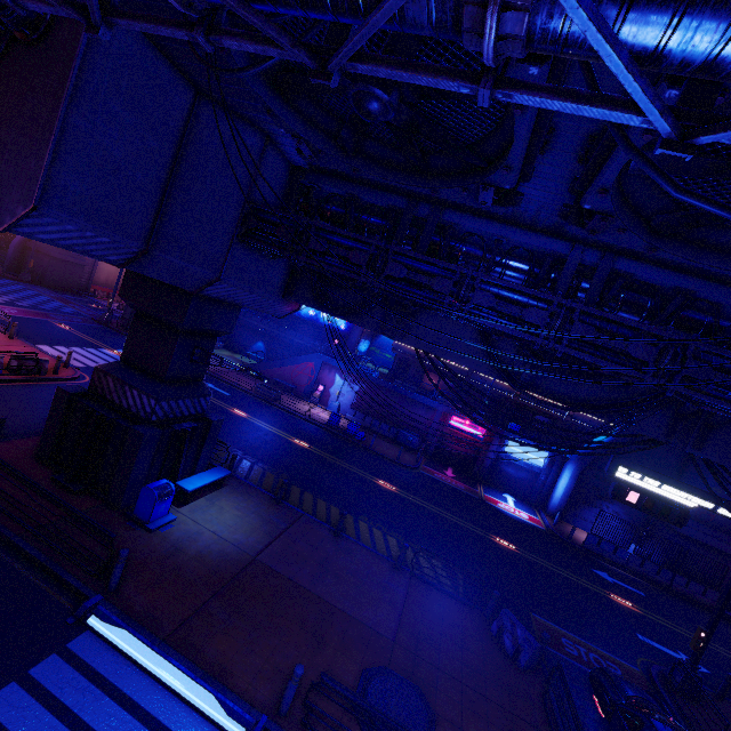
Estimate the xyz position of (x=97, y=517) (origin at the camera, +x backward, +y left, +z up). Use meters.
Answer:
(-11.15, 8.17, -4.65)

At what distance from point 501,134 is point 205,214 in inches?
337

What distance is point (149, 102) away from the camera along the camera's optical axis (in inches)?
354

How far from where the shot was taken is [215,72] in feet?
12.1

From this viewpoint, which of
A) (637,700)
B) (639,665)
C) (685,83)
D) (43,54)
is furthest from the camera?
(639,665)

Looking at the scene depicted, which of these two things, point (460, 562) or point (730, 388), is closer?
point (730, 388)

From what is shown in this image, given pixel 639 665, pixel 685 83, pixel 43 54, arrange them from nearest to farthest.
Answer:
pixel 685 83, pixel 43 54, pixel 639 665

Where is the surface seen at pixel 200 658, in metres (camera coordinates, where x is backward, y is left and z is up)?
(-8.26, 3.73, -6.62)

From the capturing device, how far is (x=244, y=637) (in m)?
9.14

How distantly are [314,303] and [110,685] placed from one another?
12.1 meters

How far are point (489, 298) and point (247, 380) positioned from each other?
29027mm

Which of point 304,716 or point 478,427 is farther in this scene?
point 478,427

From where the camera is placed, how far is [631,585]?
72.2 ft

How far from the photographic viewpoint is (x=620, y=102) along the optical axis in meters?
2.31

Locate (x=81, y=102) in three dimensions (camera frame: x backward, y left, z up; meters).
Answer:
(-7.77, 6.03, 5.60)

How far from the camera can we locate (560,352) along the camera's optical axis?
9.03 metres

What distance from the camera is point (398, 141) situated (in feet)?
23.2

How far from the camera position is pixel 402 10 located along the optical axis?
2271 mm

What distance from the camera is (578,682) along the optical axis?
12.3 meters

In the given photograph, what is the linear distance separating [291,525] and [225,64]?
14609mm

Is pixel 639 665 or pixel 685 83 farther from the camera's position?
pixel 639 665

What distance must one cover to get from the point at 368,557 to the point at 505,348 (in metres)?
9.60

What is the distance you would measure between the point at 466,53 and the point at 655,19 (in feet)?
12.5
